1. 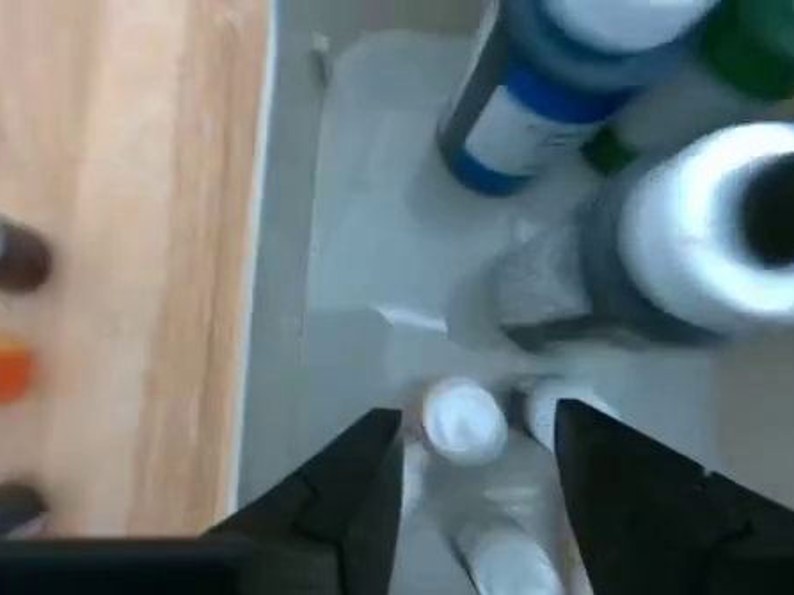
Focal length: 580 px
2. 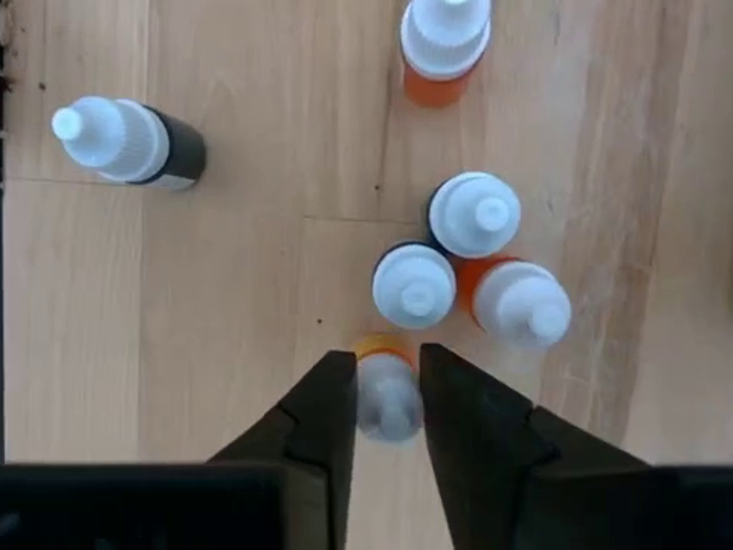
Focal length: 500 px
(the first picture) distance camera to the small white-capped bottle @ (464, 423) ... 12.9 cm
